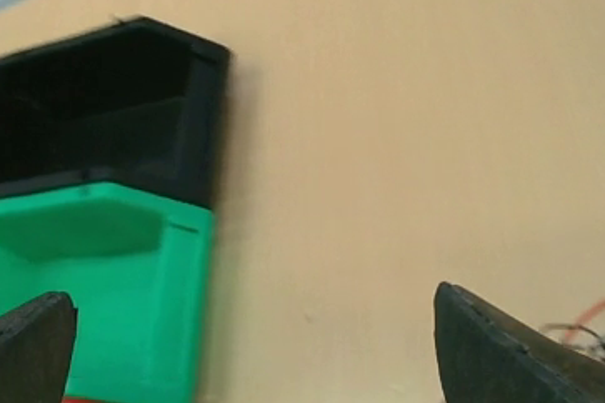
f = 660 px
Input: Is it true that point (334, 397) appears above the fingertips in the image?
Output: no
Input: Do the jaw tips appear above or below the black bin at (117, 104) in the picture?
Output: below
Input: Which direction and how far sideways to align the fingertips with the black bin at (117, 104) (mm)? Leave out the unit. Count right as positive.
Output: -113
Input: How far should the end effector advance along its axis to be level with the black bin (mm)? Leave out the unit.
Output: 310
